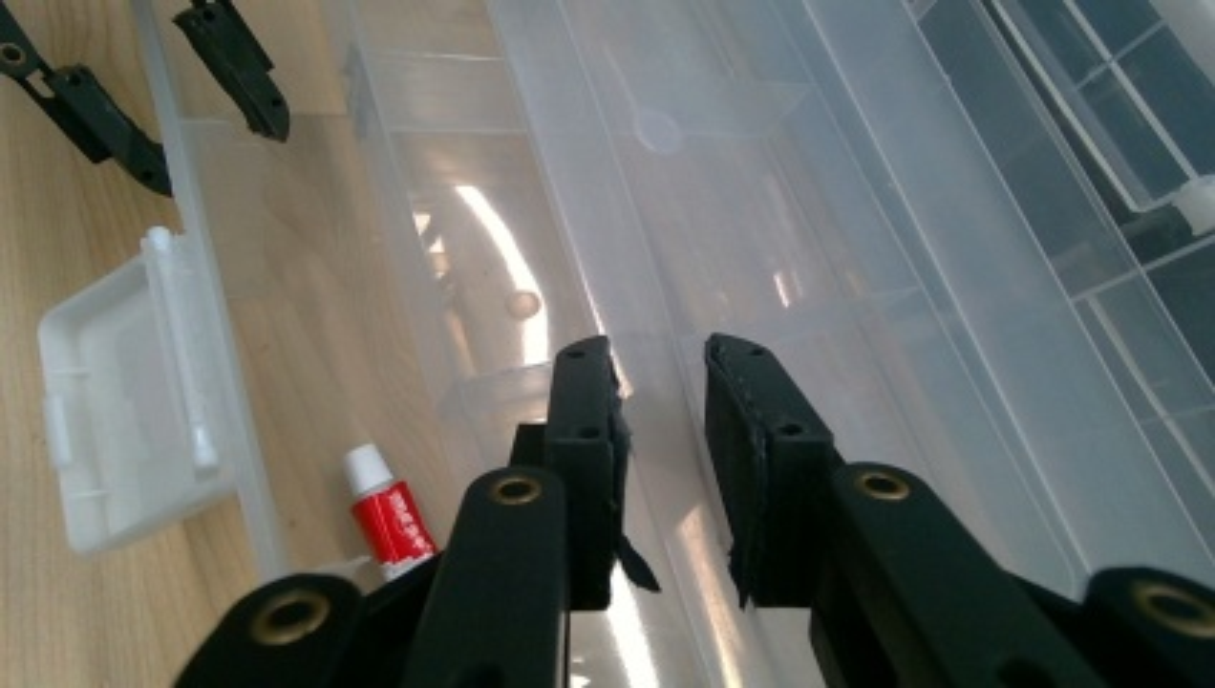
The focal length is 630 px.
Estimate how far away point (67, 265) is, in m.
0.23
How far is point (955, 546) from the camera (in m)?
0.06
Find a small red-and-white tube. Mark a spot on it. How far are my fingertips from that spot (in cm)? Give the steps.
Where the fingertips would meet: pixel (655, 380), depth ≈ 11.2 cm
Small red-and-white tube: pixel (385, 514), depth ≈ 22.1 cm
Forward = object depth − fingertip depth = 22.1 − 11.2 = 10.9 cm
Right of the fingertips ≈ -8.7 cm
Down from the fingertips ≈ 5.4 cm
Total distance = √(forward² + right² + down²) = √(10.9² + (-8.7)² + 5.4²) = 15.0 cm
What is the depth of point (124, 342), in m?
0.17
